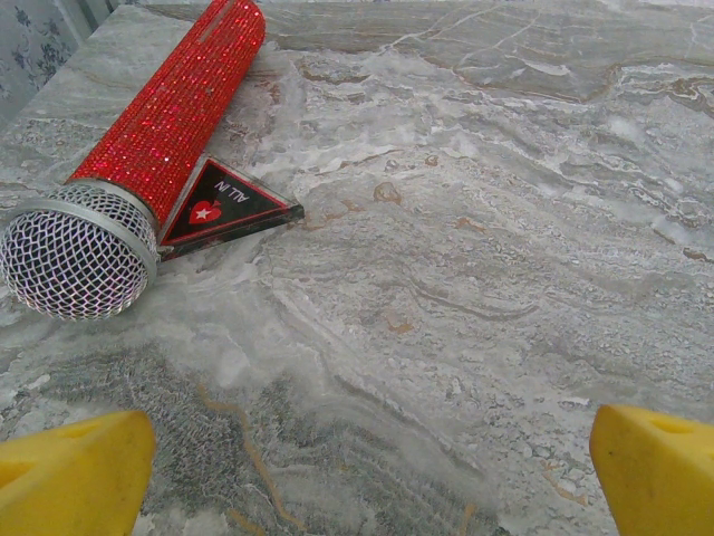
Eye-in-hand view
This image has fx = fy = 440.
### From the camera, how far is the triangular card at (229, 201)?
~21 cm.

### Estimate how far from the lens pixel (426, 507) is.
~13 cm.

### I need to know: is pixel (262, 314) over 40 cm from the camera?
Nope.

### please estimate depth for pixel (218, 161)
~23 cm.

### Determine whether the red microphone at (145, 145) is positioned at a distance of less than 10 cm from the camera.
Nope.

### Need depth of pixel (30, 284) from the camera.
~15 cm.

### How far back from the lens is pixel (314, 265)?
~19 cm.

